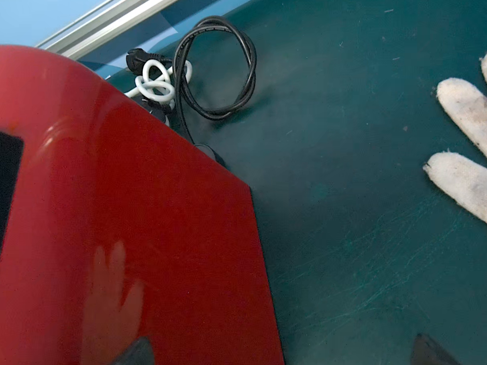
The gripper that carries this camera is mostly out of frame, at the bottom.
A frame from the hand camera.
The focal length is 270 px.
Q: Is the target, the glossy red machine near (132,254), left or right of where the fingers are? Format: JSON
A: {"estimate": "left"}
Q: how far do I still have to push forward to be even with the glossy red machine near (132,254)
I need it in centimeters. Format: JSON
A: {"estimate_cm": 3.4}
